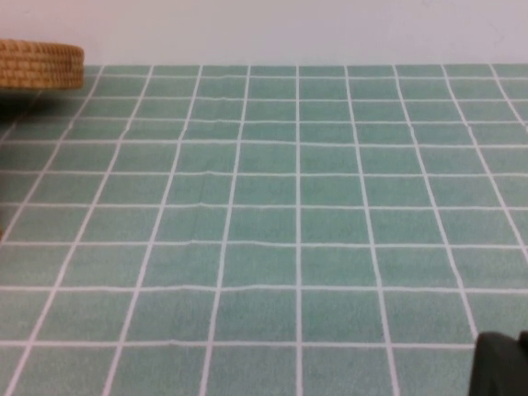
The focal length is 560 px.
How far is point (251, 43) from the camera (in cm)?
58.1
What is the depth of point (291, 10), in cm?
56.1
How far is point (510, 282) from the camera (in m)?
0.35
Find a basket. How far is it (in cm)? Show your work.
Location: (33, 65)
Edges: (40, 89), (42, 43)
Size in pixels = sqrt((42 - 40)^2 + (89 - 43)^2) = 46 px
Actual size: about 3.2 cm
Depth = focal length * actual size / size in pixels = 560 * 3.2 / 46 = 39.0 cm
